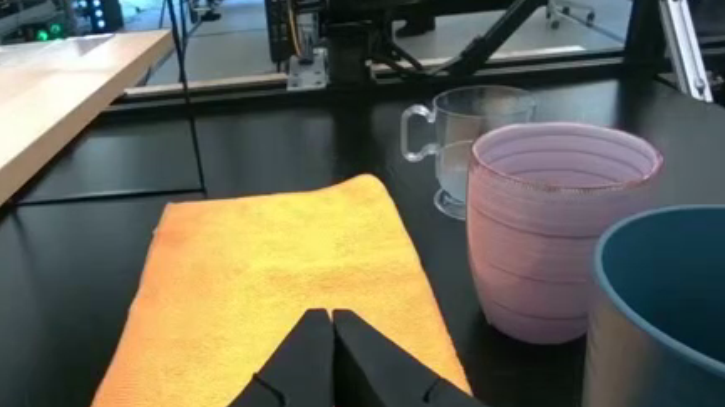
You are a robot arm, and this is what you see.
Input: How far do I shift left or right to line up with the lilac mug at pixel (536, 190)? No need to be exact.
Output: Right 10 centimeters.
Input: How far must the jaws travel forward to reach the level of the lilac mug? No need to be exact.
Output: Approx. 14 centimeters.
